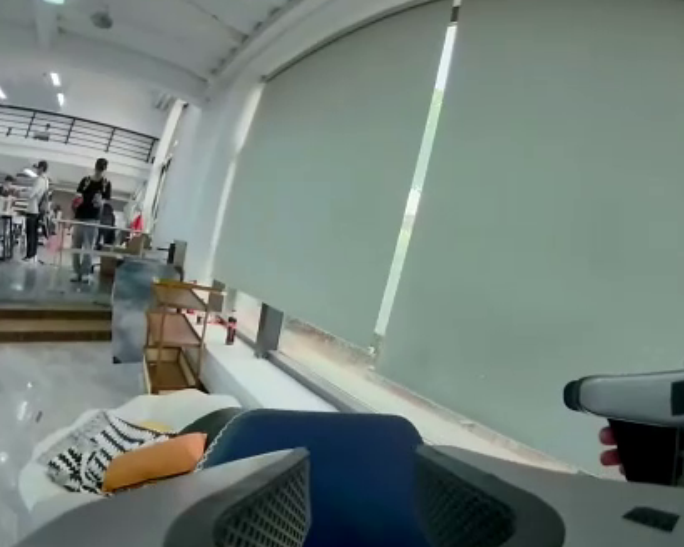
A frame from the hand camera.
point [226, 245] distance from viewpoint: 1.9 meters
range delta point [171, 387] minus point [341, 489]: 1.1 meters
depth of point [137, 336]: 1.6 meters
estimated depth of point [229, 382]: 1.2 meters
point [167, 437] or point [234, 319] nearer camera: Point [167, 437]
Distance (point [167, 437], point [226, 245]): 1.4 meters
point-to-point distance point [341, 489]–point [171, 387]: 1.6 meters
